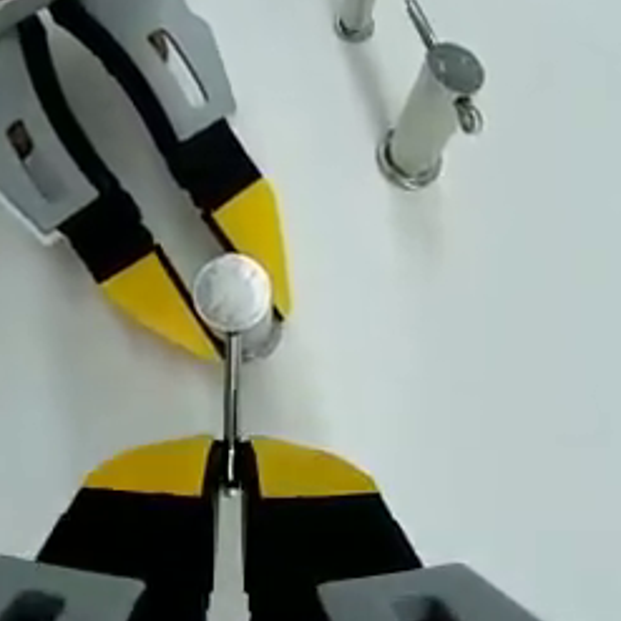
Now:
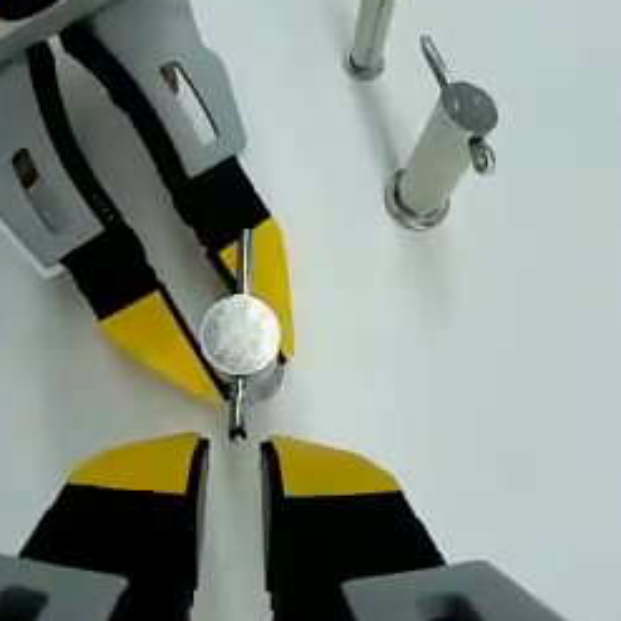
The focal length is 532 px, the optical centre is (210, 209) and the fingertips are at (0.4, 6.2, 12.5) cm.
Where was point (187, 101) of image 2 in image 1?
[175, 67]
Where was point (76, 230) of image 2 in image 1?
[72, 197]
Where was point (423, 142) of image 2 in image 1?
[412, 102]
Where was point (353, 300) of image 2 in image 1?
[347, 257]
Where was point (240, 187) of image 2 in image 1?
[231, 149]
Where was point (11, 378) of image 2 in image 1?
[17, 346]
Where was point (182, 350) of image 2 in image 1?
[179, 310]
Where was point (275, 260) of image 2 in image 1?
[267, 219]
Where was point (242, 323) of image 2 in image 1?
[234, 281]
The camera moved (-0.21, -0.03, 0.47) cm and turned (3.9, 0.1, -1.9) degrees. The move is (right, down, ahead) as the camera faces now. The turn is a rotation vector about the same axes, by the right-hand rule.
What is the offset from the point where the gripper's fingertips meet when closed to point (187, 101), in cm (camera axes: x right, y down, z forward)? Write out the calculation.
In image 1: (175, 67)
Lens distortion: small
Corrected for the turn = (175, 67) rotated by (-3.9, -0.1, 1.9) degrees = (179, 104)
Parallax in x = 179 - 187 = -8 px, too small to triangulate
Depth ≈ 15.7 cm
Right of the camera = (x - centre x) · depth / focal length = (187 - 210) · 15.7 / 532 = -0.7 cm
Down from the camera = (y - centre y) · depth / focal length = (101 - 209) · 15.7 / 532 = -3.2 cm
From the fingertips = (right, down, depth) - fingertips = (-0.7, -3.2, 15.7) - (0.4, 6.2, 12.5) = (-1.1, -9.4, 3.2) cm
Between the fingers? no
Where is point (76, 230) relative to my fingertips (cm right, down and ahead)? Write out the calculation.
In image 1: (72, 197)
Lens distortion: small
Corrected for the turn = (72, 197) rotated by (-3.9, -0.1, 1.9) degrees = (71, 229)
Parallax in x = 71 - 76 = -5 px, too small to triangulate
Depth ≈ 15.0 cm
Right of the camera = (x - centre x) · depth / focal length = (76 - 210) · 15.0 / 532 = -3.8 cm
Down from the camera = (y - centre y) · depth / focal length = (230 - 209) · 15.0 / 532 = 0.6 cm
From the fingertips = (right, down, depth) - fingertips = (-3.8, 0.6, 15.0) - (0.4, 6.2, 12.5) = (-4.2, -5.6, 2.5) cm
Between the fingers? no
